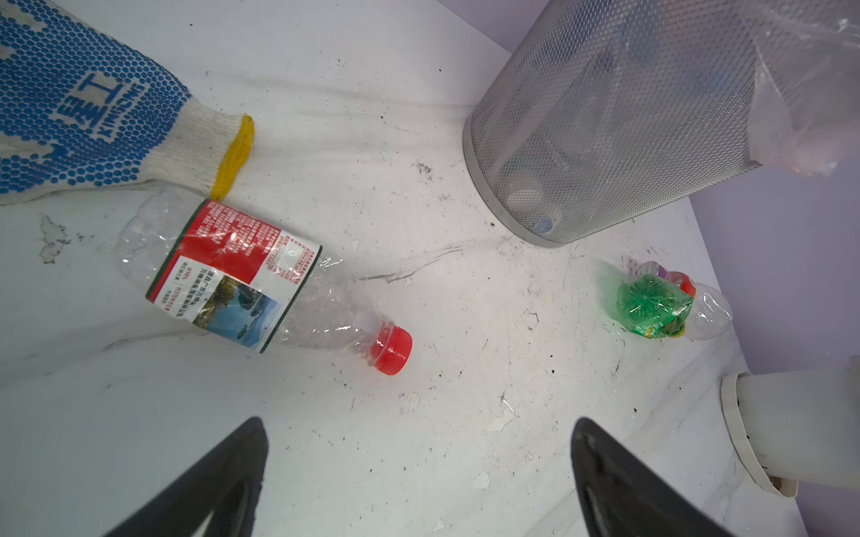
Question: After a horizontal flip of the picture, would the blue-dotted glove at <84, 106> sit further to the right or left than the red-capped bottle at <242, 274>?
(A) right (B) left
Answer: (A) right

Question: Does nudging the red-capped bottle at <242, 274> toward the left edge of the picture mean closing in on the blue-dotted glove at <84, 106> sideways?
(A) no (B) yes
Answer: (B) yes

